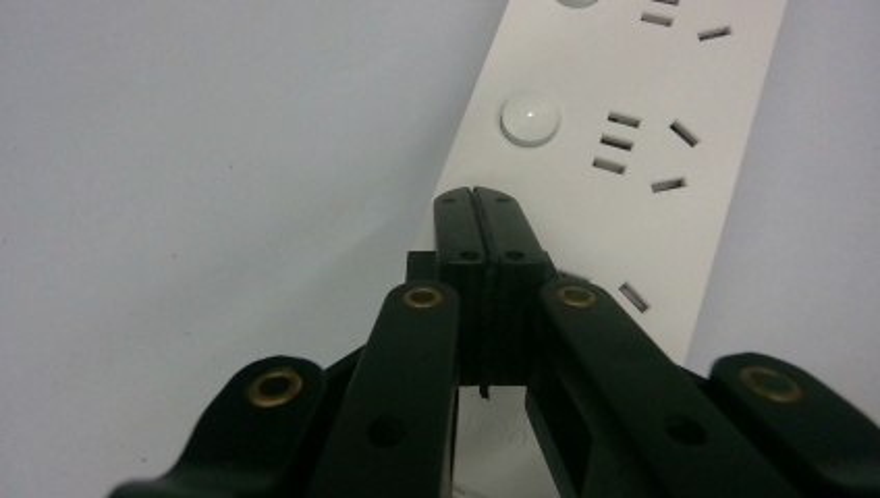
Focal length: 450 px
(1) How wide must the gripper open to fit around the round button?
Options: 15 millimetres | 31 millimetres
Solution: 15 millimetres
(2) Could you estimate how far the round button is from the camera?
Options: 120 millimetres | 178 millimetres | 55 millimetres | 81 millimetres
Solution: 120 millimetres
